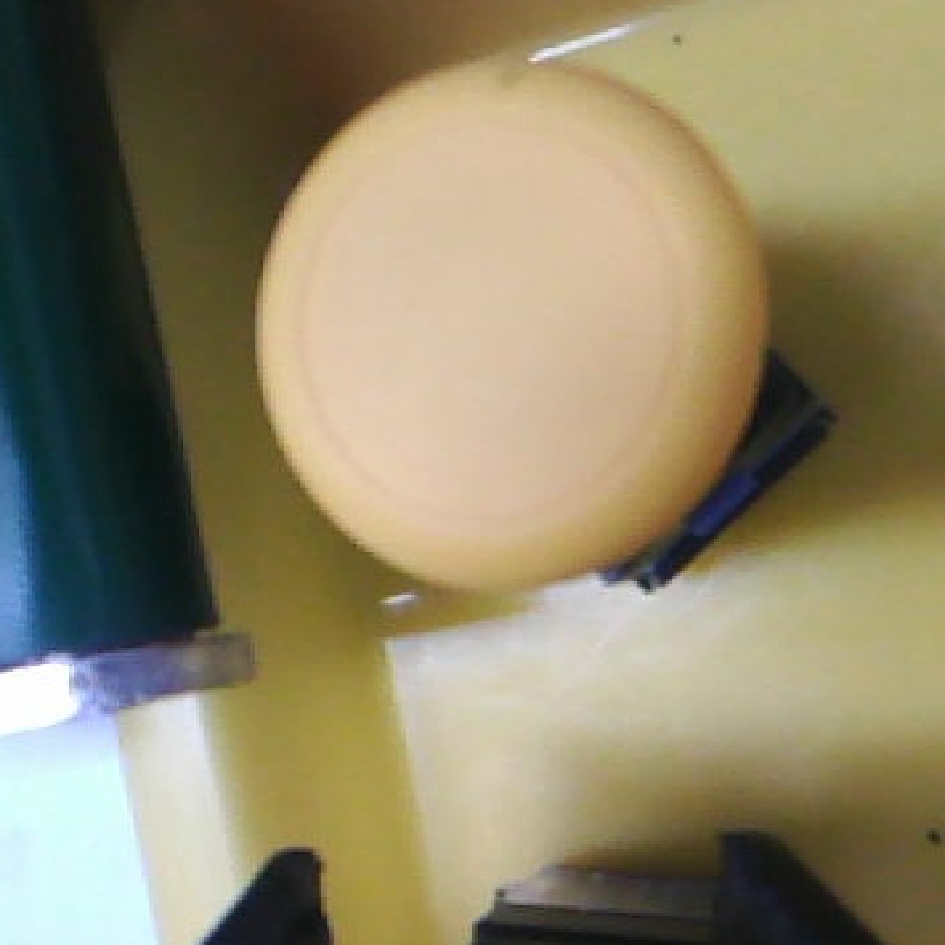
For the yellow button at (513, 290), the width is 4cm.
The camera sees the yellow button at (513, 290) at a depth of 9cm.
